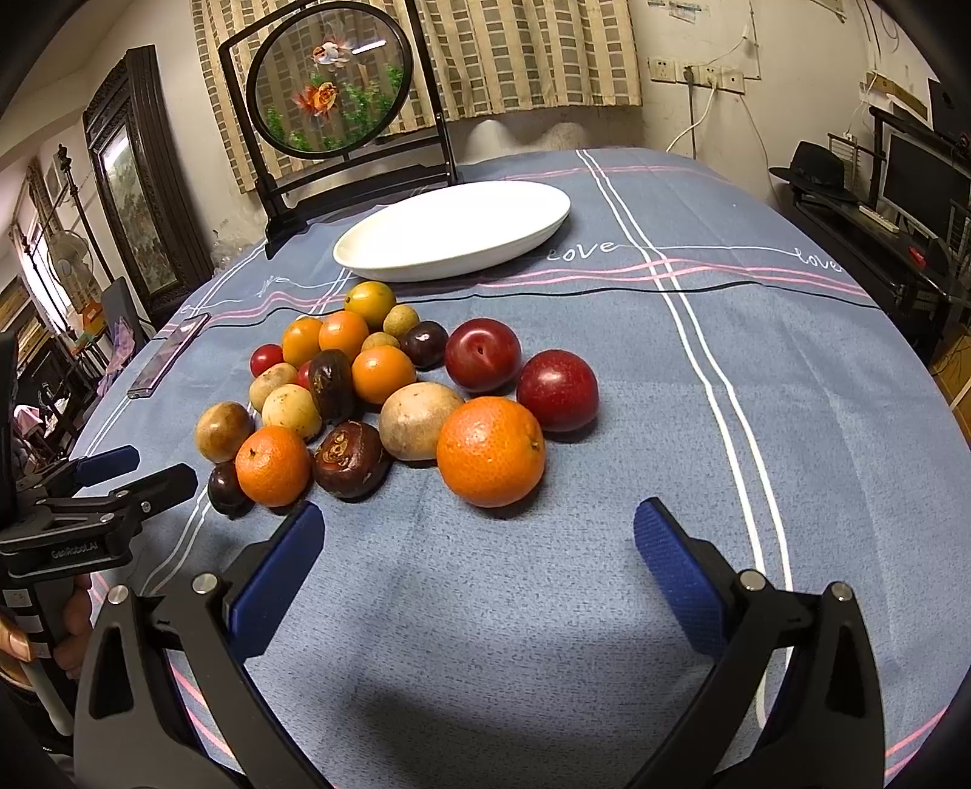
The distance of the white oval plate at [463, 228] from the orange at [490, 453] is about 13 in.
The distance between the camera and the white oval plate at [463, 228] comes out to 16 in.
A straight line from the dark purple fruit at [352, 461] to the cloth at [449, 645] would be 4 in long.
